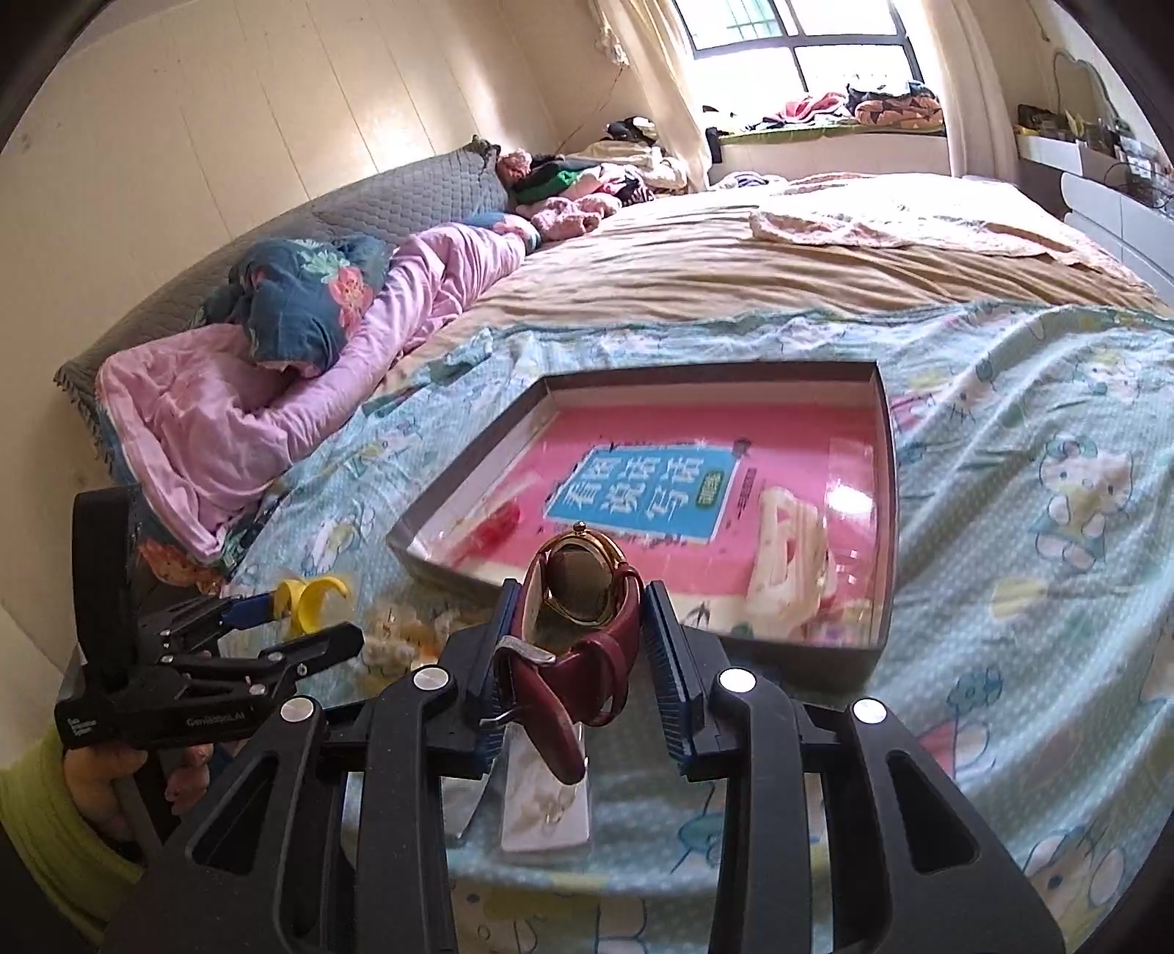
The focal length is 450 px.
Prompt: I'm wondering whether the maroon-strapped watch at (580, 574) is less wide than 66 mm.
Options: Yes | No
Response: Yes

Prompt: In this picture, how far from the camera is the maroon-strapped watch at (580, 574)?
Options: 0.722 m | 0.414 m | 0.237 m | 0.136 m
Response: 0.136 m

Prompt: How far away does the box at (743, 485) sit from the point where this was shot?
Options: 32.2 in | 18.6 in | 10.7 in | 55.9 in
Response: 10.7 in

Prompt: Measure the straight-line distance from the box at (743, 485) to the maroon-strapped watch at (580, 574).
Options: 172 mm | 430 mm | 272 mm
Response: 172 mm

